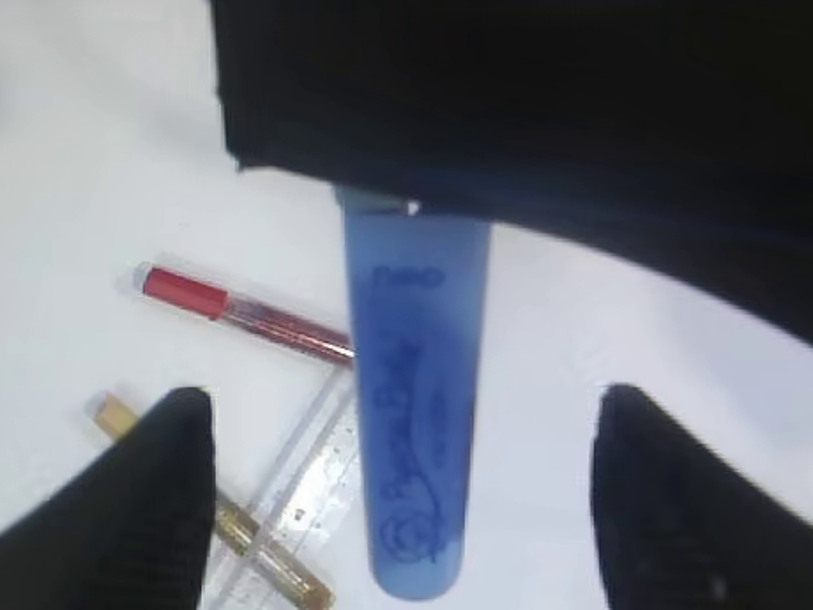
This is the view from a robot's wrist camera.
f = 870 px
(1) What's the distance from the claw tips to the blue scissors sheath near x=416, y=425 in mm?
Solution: 12mm in a straight line.
